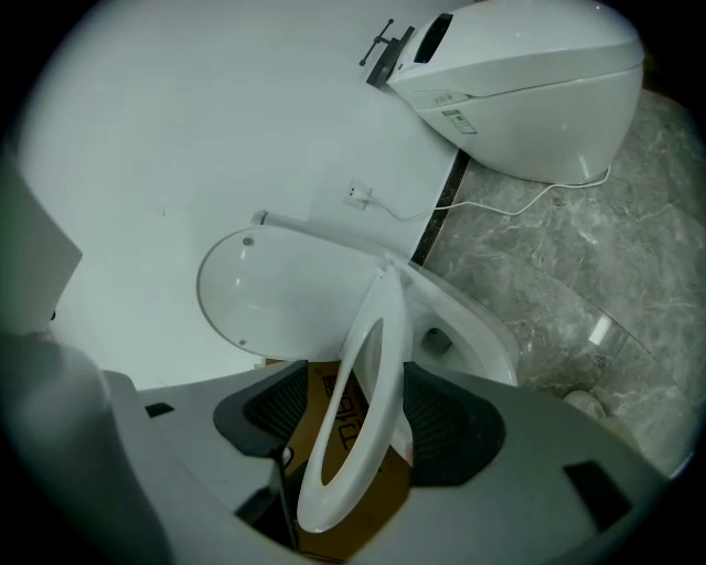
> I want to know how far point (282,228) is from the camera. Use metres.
approximately 0.30 m
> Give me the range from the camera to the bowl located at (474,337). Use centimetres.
approximately 22 cm
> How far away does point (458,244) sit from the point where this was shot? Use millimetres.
approximately 671 mm
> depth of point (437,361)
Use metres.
approximately 0.50 m
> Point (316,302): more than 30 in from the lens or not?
no
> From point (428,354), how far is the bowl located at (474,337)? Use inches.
approximately 13 in
